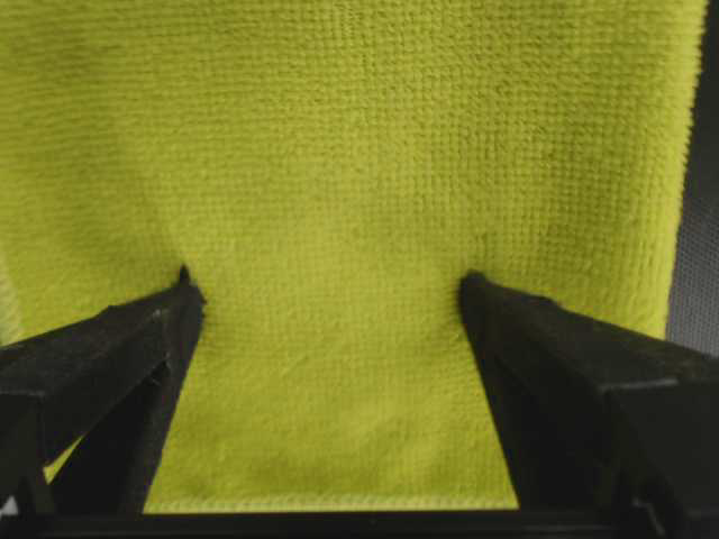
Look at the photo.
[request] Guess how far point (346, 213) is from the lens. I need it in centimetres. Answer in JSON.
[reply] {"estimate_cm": 15.3}
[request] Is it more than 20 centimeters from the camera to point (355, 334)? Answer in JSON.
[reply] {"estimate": false}
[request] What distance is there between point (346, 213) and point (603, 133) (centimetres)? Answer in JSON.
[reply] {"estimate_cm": 5.5}
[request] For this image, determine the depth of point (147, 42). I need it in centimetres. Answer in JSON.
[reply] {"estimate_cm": 14.0}
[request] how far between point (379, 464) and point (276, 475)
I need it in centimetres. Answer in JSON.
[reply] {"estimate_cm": 2.5}
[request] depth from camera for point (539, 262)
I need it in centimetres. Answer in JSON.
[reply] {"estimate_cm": 15.7}
